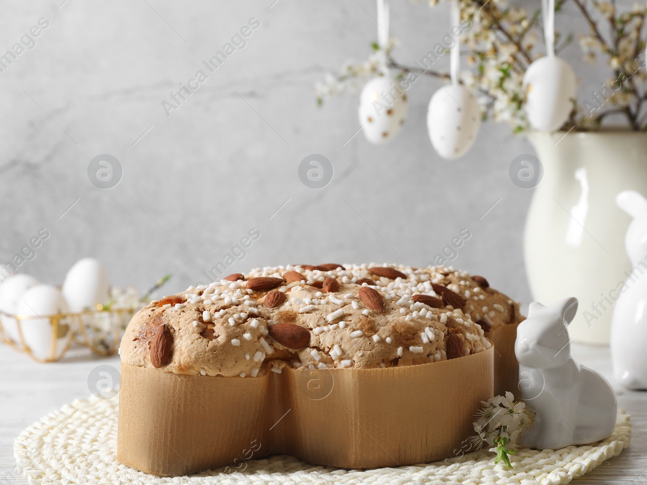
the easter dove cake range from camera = 68.8 centimetres
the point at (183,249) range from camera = 116.2 centimetres
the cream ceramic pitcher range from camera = 97.5 centimetres
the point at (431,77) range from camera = 113.2 centimetres
